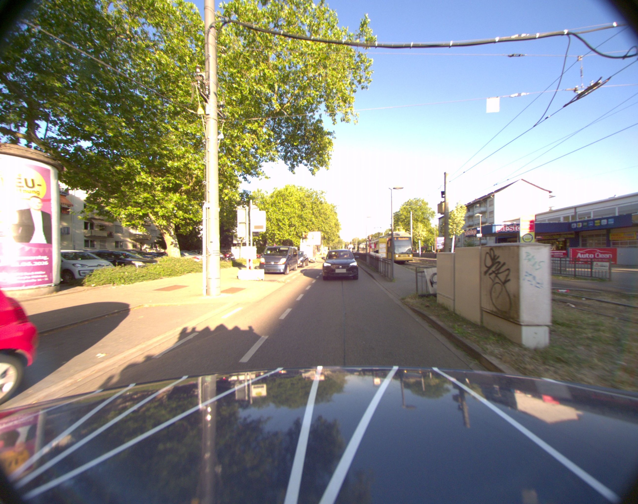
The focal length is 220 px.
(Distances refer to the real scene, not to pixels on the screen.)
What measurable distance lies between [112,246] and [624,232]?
254 ft

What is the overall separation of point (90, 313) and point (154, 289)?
3.27m

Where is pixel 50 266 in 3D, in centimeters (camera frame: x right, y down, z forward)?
(-794, 35, 659)

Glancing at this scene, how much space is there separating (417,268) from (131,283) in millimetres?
18407

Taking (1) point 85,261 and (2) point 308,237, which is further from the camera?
(2) point 308,237

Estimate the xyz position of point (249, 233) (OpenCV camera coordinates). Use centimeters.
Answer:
(-396, -118, 1255)

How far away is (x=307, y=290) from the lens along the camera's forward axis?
9524 mm

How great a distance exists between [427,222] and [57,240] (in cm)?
7094

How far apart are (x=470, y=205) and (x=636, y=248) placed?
39571 mm

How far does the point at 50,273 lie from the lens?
661cm

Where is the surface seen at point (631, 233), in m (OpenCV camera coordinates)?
(40.85, -2.75, 29.38)

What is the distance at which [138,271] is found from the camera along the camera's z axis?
35.0 feet

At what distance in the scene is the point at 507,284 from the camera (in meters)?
3.10

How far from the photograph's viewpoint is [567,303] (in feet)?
21.3

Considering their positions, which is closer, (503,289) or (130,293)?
(503,289)

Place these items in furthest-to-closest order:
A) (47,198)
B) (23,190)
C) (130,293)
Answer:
(130,293) > (47,198) > (23,190)

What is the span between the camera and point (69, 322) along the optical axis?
15.8ft

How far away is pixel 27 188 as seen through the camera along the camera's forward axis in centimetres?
609

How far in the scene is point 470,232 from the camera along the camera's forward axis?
149 ft

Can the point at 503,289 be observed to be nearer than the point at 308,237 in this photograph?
Yes

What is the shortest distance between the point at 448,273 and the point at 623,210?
151 ft

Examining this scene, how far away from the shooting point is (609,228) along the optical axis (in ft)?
105

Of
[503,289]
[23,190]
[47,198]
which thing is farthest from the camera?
[47,198]
